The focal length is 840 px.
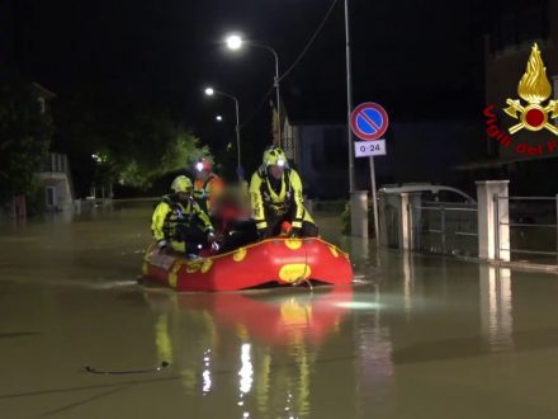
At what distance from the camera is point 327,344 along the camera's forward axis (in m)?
8.80

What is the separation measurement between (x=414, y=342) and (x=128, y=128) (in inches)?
2779

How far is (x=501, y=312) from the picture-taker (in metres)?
10.5

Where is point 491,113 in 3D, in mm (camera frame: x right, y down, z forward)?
(8823, -3977, 34959)

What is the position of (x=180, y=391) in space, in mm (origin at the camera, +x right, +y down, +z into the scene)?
(-818, 1515, 7038)

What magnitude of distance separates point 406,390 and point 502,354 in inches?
66.3

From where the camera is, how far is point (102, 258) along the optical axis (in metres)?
20.0

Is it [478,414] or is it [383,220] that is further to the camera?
[383,220]

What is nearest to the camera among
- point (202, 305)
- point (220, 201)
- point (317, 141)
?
point (202, 305)

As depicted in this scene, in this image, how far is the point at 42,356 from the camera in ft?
28.5

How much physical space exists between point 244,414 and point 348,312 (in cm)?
466

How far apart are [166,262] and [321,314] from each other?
12.9ft

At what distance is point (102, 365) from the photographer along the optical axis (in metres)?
8.14

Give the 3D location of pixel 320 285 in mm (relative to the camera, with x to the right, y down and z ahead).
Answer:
(658, 1204, 13462)

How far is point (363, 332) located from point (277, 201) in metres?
4.08

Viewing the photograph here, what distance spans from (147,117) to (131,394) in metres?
72.4

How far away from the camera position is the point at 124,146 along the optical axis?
7724 centimetres

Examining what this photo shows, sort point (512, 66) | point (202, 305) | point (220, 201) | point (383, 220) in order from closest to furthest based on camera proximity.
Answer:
point (202, 305), point (220, 201), point (383, 220), point (512, 66)

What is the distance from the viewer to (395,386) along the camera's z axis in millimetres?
6985

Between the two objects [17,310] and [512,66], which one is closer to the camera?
[17,310]

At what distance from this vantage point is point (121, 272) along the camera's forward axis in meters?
16.8

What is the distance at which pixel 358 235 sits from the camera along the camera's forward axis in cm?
2382

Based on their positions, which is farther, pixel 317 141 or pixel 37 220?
pixel 317 141
